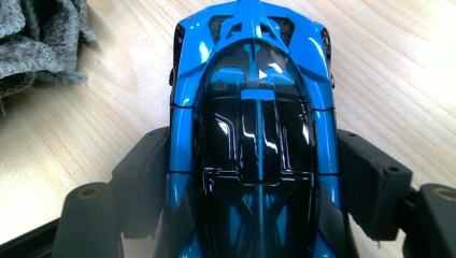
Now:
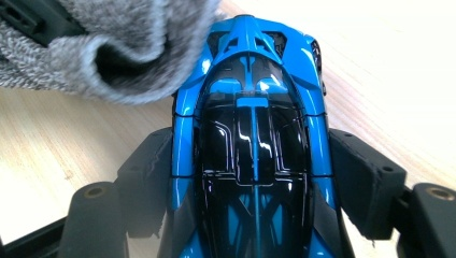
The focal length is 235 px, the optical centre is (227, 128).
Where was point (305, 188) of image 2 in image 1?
moved
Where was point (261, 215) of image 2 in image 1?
moved
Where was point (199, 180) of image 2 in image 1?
moved
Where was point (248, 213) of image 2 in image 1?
moved
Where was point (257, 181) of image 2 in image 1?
moved
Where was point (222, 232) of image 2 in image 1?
moved
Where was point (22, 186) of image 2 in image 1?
out of view
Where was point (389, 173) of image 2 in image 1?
on the gripper
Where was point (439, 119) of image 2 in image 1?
out of view
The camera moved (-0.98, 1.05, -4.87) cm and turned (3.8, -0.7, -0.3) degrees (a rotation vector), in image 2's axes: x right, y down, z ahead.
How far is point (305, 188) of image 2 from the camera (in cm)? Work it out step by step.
Match in image 1: it moved, so can't triangulate
Depth ≈ 7.8 cm
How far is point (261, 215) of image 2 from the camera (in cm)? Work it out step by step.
Match in image 1: it moved, so can't triangulate
Depth ≈ 7.5 cm
